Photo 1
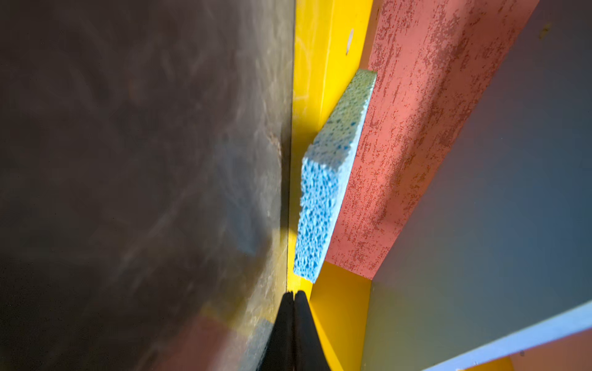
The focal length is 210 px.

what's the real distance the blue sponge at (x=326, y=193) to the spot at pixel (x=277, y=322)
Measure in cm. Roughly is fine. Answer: 5 centimetres
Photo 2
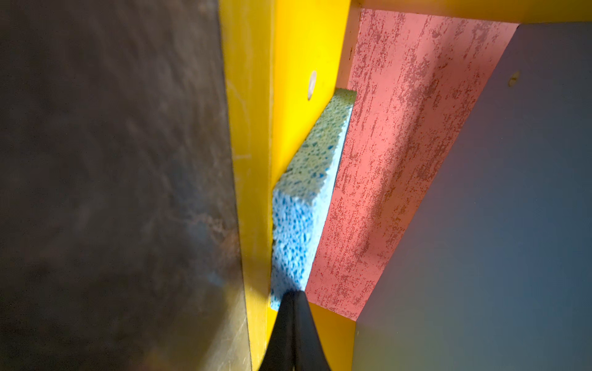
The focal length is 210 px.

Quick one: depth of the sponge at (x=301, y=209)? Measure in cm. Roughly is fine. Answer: 7 centimetres
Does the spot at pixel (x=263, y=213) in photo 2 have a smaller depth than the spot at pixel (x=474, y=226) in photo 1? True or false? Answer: True
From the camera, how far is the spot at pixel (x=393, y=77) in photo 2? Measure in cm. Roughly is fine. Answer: 35 centimetres
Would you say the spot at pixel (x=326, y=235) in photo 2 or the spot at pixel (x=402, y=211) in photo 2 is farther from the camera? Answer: The spot at pixel (x=326, y=235) in photo 2
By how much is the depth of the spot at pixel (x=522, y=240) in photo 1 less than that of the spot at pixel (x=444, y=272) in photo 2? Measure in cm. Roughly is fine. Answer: 5 centimetres
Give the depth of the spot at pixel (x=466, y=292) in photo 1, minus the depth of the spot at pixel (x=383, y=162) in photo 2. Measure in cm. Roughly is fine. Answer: -27 centimetres
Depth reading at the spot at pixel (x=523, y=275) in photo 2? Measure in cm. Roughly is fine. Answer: 11 centimetres
